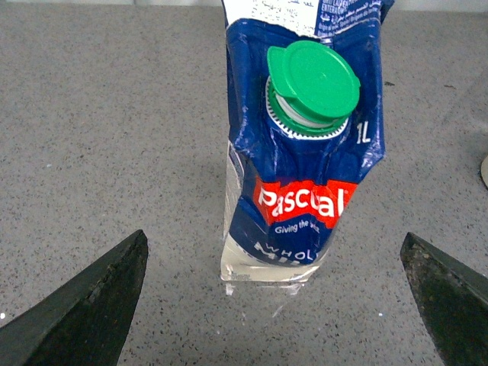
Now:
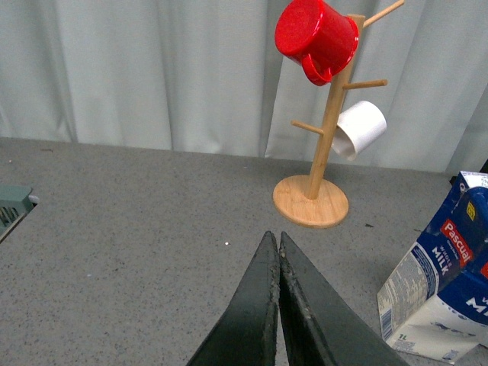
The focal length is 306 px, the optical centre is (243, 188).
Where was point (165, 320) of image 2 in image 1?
[148, 209]
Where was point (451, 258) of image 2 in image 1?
out of view
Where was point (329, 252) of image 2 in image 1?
hidden
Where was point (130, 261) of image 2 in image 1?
[97, 145]
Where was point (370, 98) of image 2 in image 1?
out of view
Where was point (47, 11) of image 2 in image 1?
out of view
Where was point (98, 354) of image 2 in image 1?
[74, 251]
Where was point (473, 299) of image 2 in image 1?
out of view
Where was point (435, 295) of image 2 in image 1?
out of view
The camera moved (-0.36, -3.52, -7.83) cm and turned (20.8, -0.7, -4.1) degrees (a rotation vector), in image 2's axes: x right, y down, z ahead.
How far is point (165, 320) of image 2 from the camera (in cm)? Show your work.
In image 1: (148, 209)
Lens distortion: small
Without the rotation = (148, 209) rotated by (-20.8, 0.7, 4.1) degrees = (138, 321)
Shift in x = 138 − 165 = -27 px
Pixels from centre = 138 − 243 = -105 px
Depth = (focal length × move right − pixels from centre × move ahead) ÷ shift = (306 × (-0.36) − (-105) × (-7.83)) ÷ (-27) = (-110.16 − 822.15) ÷ (-27) = -932.31 ÷ (-27) = 34.5 cm
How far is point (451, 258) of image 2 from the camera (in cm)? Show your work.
In image 1: out of view, so can't triangulate
Depth ≈ 26.7 cm
